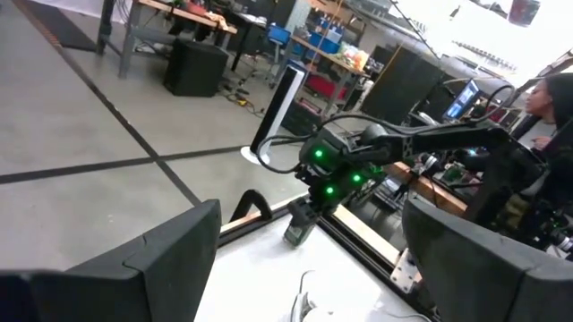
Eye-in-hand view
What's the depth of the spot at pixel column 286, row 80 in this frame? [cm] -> Close to 251.6 cm.
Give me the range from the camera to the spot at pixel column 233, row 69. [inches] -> Looks like 176.6 in.
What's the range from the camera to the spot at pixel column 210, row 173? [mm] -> Maybe 2278 mm.
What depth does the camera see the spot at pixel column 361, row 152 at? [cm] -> Estimated at 49.4 cm.
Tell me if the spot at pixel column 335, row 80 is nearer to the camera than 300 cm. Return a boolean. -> false
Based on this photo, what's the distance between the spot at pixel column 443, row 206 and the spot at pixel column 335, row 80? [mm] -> Looks like 3436 mm.
